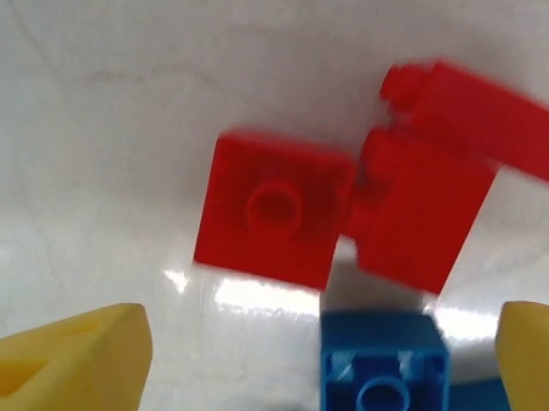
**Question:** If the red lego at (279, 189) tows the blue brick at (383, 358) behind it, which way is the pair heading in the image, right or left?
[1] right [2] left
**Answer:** [2]

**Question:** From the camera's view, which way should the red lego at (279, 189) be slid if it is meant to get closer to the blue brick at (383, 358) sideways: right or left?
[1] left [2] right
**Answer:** [2]

